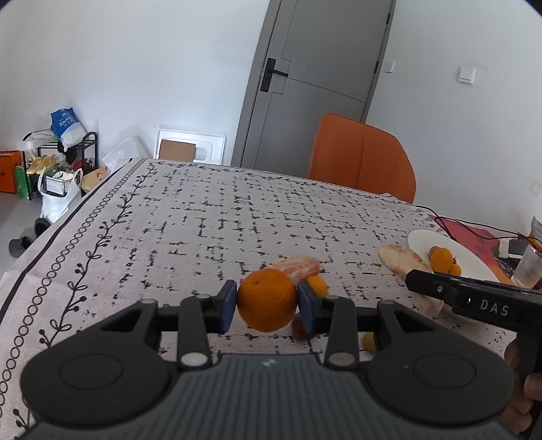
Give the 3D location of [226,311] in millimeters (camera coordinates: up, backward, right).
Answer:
(-37, -104, -18)

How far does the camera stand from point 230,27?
1.209m

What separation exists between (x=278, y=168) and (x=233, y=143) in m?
0.363

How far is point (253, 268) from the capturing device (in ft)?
0.822

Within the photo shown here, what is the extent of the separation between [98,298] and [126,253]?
6.1 cm

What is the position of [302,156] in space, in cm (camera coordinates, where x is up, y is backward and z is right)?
(49.8, -174.3, 24.2)

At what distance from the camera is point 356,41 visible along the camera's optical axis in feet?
4.388

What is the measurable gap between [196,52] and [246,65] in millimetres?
336

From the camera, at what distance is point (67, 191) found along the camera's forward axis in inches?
44.00

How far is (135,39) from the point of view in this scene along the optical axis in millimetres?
1117

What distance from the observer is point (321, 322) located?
97 millimetres

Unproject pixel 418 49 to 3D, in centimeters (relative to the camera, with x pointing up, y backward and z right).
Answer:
(107.9, -105.3, 91.5)

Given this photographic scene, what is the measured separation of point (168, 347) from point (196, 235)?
0.141 m

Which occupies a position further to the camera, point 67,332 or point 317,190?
point 317,190

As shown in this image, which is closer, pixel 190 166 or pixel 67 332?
pixel 67 332

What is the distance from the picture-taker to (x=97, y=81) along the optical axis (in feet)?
3.936

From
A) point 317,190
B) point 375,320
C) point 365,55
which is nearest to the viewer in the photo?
point 375,320

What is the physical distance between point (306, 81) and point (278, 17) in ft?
1.610

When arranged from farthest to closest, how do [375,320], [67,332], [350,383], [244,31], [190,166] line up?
[244,31]
[190,166]
[67,332]
[375,320]
[350,383]

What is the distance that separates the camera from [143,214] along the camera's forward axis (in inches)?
11.36

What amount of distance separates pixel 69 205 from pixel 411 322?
166.7 centimetres

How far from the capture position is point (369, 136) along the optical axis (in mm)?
828

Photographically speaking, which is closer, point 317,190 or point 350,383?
point 350,383
